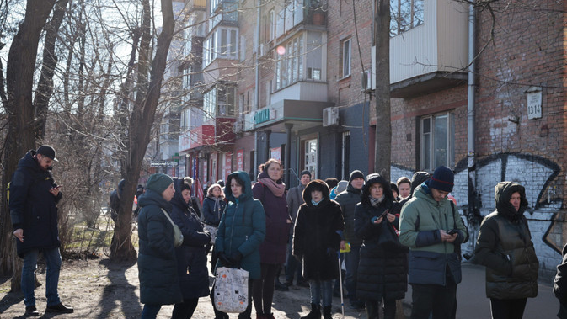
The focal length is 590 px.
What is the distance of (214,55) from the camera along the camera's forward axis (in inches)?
1183

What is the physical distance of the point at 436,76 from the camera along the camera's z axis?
12970mm

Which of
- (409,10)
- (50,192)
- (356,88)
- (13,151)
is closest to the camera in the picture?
(50,192)

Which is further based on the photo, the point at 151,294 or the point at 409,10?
the point at 409,10

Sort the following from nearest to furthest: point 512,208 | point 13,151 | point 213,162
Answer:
point 512,208
point 13,151
point 213,162

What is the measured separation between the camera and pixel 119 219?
41.6 ft

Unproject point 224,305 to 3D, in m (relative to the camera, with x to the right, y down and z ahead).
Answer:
(-0.57, 1.41, 5.68)

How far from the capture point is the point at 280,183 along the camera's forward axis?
7747mm

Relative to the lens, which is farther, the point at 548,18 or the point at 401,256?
the point at 548,18

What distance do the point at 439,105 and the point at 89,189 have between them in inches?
367

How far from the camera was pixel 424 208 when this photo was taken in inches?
212

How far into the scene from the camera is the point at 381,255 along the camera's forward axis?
243 inches

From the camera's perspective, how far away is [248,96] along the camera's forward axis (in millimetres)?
29645

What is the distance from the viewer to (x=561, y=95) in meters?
10.8

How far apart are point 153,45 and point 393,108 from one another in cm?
673

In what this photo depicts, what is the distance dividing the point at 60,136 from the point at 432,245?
13.8m

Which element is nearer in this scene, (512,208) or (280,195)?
(512,208)

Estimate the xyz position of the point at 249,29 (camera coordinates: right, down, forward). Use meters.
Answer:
(-1.67, -6.46, 29.47)

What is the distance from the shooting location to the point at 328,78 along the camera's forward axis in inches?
809

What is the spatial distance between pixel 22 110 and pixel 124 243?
13.4 ft

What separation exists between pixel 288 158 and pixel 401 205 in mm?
14846

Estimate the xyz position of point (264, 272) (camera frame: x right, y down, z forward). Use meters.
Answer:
(-0.22, 1.34, 7.03)

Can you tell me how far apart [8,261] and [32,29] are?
3920 millimetres
